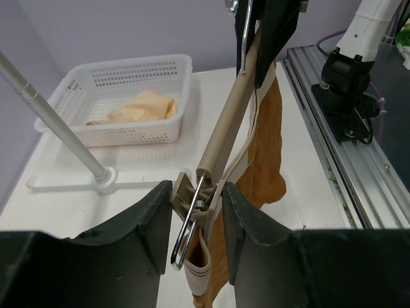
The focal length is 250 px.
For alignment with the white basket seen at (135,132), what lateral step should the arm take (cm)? left 15.0 centimetres
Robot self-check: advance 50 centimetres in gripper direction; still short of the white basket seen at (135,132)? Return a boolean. false
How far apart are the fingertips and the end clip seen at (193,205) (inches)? roughly 0.5 inches
